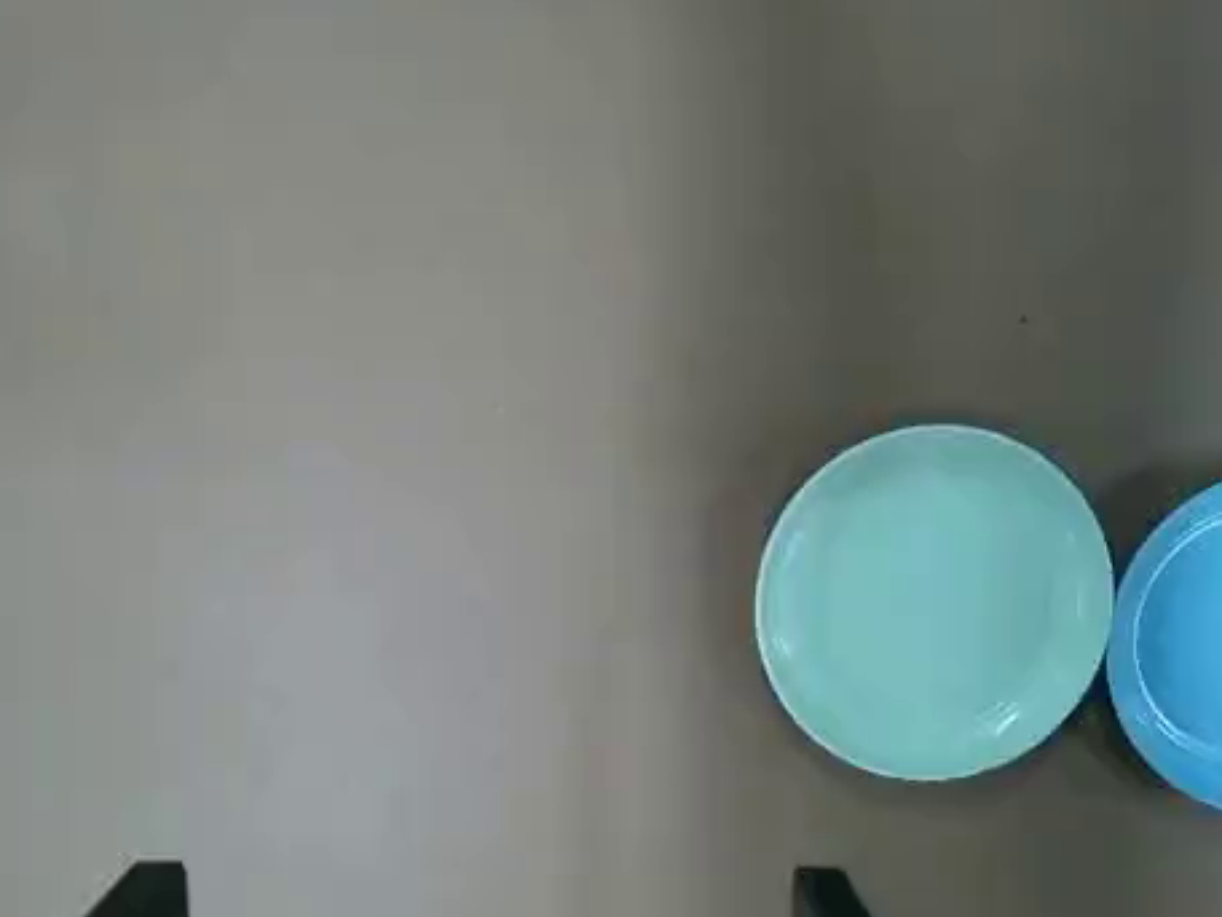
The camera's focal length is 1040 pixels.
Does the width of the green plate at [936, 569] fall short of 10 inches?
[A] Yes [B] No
[A] Yes

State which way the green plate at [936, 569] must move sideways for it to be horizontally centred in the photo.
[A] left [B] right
[A] left

